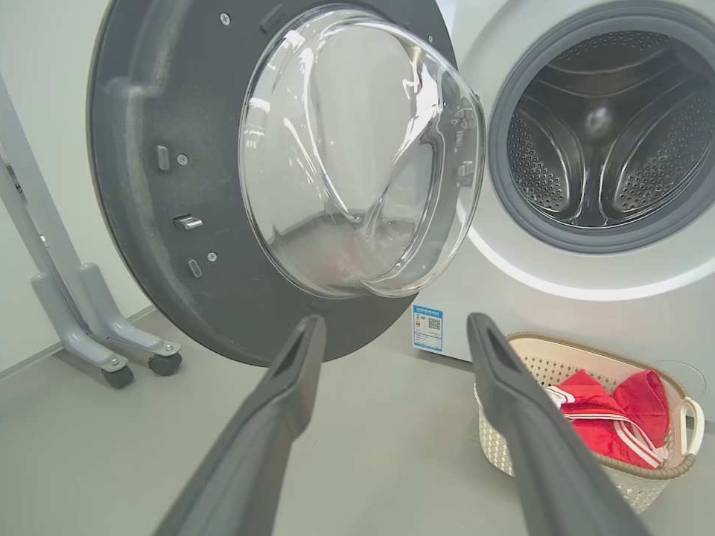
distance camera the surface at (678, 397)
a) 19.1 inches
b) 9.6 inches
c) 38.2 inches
a) 19.1 inches
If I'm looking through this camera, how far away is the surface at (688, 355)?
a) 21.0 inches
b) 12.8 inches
a) 21.0 inches
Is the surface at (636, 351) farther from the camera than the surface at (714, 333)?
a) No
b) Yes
b) Yes
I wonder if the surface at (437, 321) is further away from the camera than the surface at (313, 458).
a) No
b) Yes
b) Yes
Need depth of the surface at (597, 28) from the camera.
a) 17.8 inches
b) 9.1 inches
a) 17.8 inches
